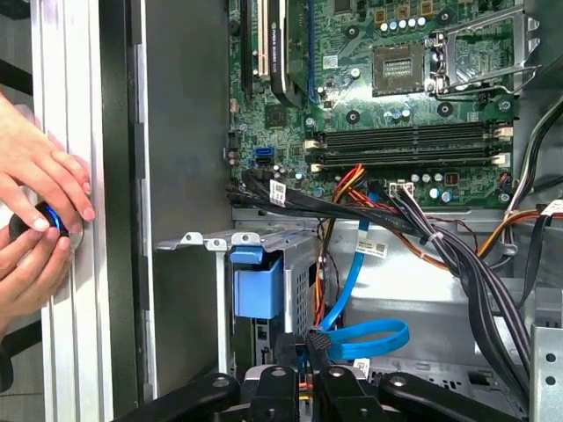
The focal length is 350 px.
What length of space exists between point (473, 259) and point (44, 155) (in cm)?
44.7

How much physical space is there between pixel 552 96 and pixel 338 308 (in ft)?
0.768

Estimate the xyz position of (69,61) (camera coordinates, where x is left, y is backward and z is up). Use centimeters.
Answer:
(26.1, -43.1, 19.2)

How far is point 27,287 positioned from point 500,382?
487 millimetres

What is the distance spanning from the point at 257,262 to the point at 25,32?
1.945 m

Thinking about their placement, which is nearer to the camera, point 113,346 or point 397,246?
point 113,346

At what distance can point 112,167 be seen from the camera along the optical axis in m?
0.198

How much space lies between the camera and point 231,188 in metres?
0.313

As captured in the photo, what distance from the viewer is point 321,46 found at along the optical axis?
1.034 feet

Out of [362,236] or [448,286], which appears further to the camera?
[448,286]

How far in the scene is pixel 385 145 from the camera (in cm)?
29.3

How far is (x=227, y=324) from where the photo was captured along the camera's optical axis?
0.204 meters

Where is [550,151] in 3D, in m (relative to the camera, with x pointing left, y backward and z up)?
(-0.212, -0.270, 0.049)

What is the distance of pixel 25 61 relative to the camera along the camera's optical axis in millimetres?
1544

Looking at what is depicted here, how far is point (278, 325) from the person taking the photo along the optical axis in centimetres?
19.9

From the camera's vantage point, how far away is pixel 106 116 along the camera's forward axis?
0.648 feet

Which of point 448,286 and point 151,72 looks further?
point 448,286
